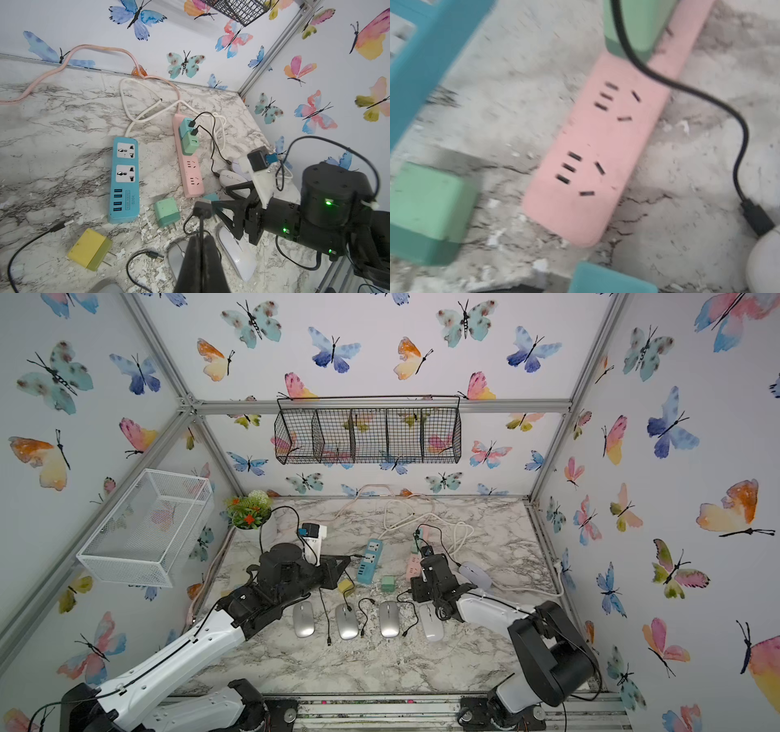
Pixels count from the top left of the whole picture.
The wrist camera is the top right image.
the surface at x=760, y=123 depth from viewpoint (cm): 16.7
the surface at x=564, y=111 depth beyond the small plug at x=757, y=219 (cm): 3.9
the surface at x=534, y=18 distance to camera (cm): 21.0
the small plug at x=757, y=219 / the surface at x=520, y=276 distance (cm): 13.2
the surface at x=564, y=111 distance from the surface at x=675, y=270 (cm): 11.0
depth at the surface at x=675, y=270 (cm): 14.4
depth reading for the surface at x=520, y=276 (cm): 15.0
